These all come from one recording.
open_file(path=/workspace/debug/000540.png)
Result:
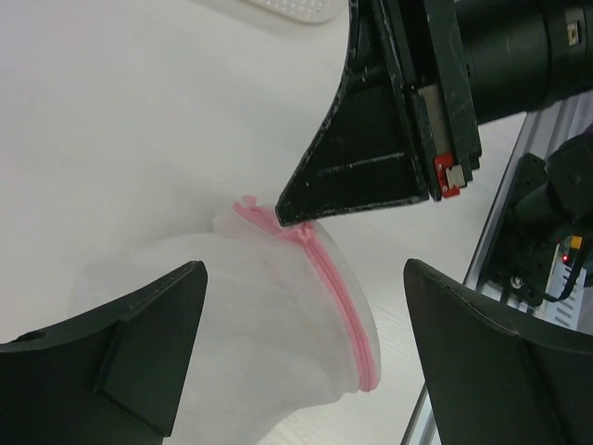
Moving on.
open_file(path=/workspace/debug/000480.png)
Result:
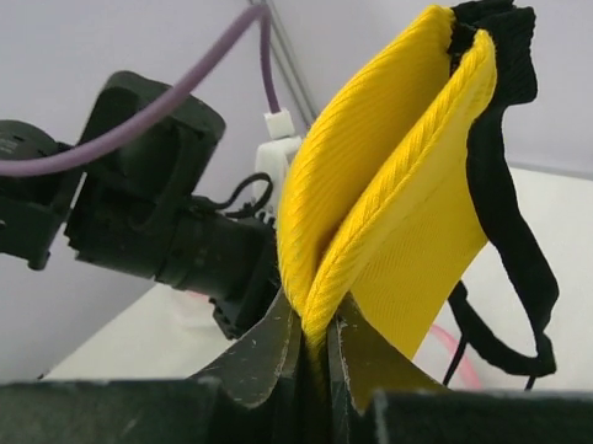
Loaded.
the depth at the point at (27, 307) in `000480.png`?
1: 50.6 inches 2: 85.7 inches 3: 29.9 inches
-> 3: 29.9 inches
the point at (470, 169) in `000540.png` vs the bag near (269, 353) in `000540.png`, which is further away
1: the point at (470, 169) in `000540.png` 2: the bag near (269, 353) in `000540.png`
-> 2: the bag near (269, 353) in `000540.png`
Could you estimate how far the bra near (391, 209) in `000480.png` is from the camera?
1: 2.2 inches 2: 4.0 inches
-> 2: 4.0 inches
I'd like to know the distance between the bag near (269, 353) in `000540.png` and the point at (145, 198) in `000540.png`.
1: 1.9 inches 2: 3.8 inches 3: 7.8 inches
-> 3: 7.8 inches
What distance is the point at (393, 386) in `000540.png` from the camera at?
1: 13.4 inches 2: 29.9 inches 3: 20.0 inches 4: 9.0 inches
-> 1: 13.4 inches
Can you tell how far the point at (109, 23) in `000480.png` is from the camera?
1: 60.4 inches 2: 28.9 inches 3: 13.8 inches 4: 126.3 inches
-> 2: 28.9 inches
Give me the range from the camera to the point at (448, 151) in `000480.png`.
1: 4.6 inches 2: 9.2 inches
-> 1: 4.6 inches
